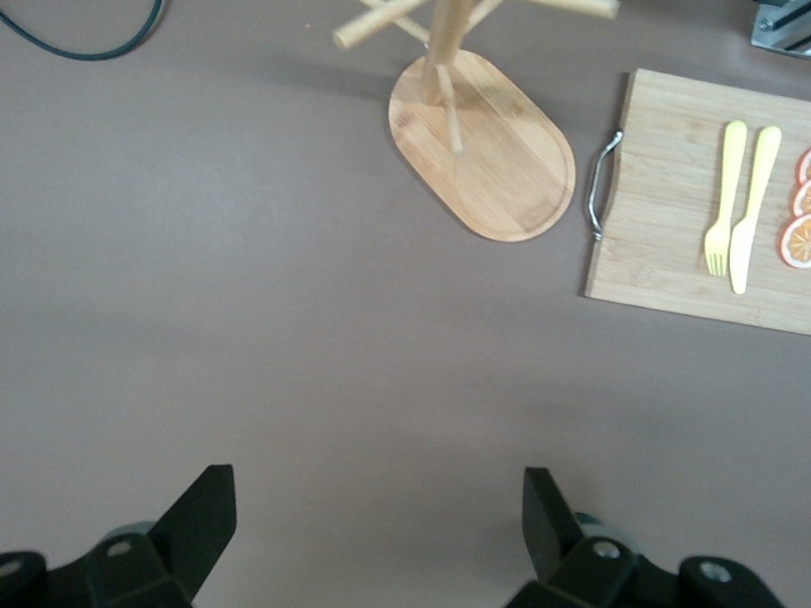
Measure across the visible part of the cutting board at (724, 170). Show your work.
True span ≈ 23.8 cm
Endpoints: (697, 316), (740, 89)
Span in pixels = sqrt((740 - 697)^2 + (316 - 89)^2) = 231 px
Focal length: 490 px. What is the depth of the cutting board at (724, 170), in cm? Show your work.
Depth = focal length * true span / span in pixels = 490 * 23.8 / 231 = 50.5 cm
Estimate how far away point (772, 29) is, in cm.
50.1
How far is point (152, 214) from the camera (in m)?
0.51
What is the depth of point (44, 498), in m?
0.54
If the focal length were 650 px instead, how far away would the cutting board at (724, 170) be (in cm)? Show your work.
Depth = focal length * true span / span in pixels = 650 * 23.8 / 231 = 67.0 cm
